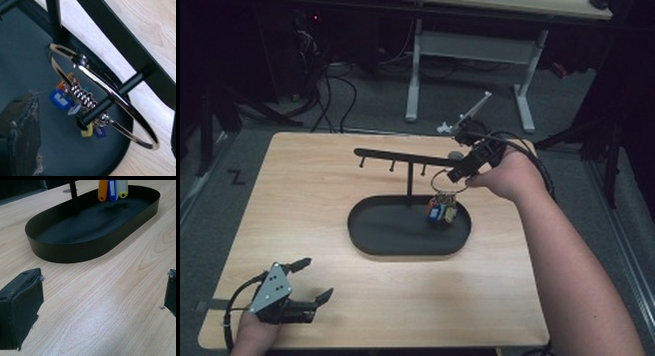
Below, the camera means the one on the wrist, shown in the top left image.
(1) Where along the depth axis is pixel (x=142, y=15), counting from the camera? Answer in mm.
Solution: approximately 335 mm
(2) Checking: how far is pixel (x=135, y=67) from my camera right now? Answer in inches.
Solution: approximately 5.2 in
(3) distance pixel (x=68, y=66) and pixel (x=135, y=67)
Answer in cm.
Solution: approximately 19.1 cm
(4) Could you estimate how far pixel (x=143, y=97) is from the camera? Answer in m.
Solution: approximately 0.318 m
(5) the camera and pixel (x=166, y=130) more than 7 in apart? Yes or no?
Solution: yes
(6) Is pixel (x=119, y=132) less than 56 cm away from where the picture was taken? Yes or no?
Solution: yes
